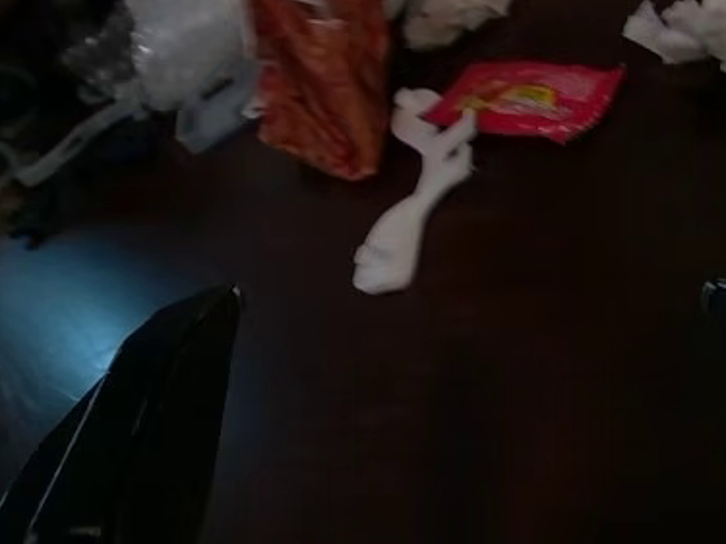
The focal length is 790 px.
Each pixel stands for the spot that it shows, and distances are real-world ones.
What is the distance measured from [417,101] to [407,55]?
0.165ft

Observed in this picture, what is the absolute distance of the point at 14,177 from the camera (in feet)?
1.760

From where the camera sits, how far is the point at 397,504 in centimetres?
20.0

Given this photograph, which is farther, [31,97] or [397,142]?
[31,97]

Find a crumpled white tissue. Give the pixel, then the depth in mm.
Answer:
[725,30], 220 mm

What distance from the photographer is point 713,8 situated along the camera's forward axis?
0.226 metres

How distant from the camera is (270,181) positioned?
354 millimetres

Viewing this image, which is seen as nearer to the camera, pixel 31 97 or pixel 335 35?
pixel 335 35

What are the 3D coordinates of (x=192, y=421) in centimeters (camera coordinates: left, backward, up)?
(1.9, -9.2, -1.7)

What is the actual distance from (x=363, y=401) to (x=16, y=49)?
487mm

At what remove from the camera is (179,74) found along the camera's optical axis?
0.438m

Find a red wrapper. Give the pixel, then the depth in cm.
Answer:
[531,95], 27.6 cm

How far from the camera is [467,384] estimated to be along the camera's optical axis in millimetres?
211

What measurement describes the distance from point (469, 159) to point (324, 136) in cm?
6.6

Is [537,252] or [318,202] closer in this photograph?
[537,252]

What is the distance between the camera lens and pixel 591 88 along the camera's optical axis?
258 mm

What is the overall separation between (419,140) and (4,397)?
0.206 meters

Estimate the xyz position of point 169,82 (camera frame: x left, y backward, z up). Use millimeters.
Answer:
(111, -442, 110)

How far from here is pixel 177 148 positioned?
1.441 feet
